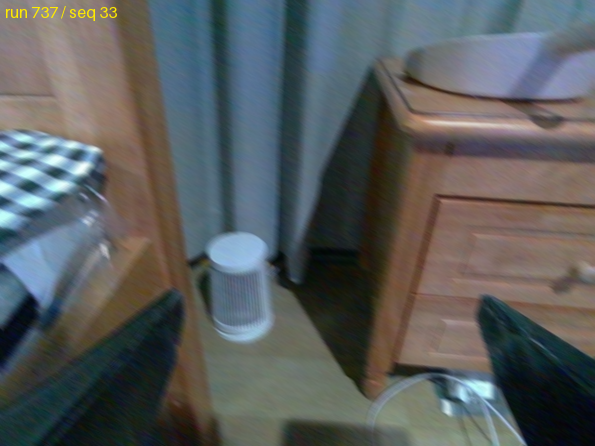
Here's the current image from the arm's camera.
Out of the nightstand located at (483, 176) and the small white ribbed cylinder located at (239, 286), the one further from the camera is the small white ribbed cylinder.
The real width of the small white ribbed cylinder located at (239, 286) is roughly 4.7 inches.
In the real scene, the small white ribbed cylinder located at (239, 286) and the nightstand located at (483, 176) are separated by 19.1 inches, point to point.
